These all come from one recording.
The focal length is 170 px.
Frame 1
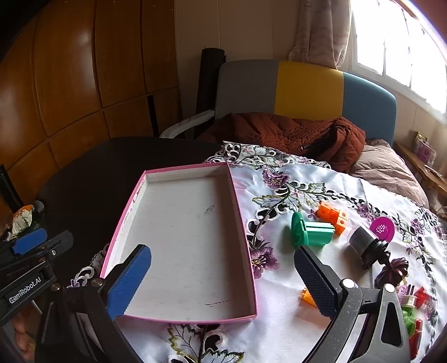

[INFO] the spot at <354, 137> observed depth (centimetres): 50.7
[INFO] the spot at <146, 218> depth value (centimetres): 27.9
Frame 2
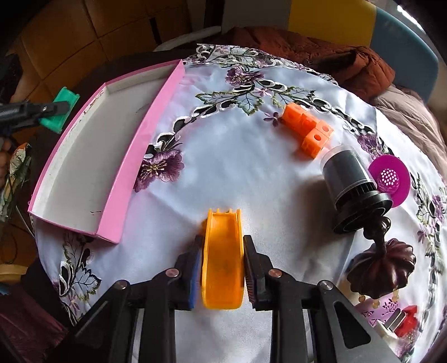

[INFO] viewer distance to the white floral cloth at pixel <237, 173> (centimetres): 15.1
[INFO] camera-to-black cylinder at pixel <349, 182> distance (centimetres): 10.2
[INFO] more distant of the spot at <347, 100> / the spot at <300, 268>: spot at <347, 100>
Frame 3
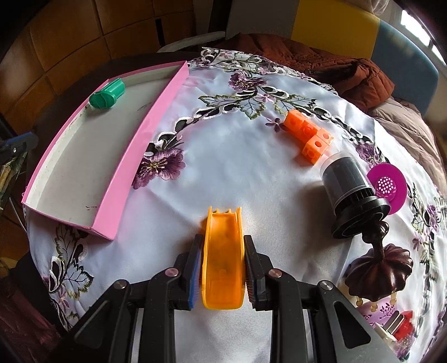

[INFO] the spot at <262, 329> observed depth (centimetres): 9.3
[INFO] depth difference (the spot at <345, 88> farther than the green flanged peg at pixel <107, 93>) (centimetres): 13.6
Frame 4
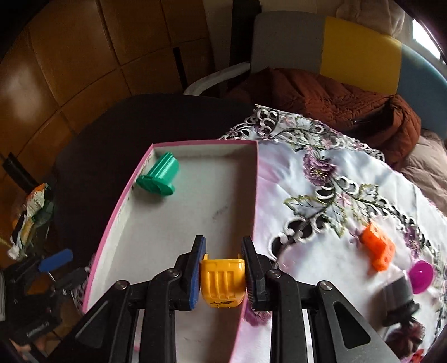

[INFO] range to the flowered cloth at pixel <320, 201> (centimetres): 20.9
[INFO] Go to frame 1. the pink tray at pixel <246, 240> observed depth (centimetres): 20.7
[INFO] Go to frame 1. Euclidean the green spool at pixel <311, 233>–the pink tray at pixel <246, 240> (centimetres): 9.3
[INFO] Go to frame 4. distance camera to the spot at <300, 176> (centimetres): 23.8
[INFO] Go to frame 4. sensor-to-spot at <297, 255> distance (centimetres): 17.3
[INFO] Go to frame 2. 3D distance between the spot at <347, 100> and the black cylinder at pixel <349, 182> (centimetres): 21.5
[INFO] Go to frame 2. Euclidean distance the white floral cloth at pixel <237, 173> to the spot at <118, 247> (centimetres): 12.4
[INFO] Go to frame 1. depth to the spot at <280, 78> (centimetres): 73.7
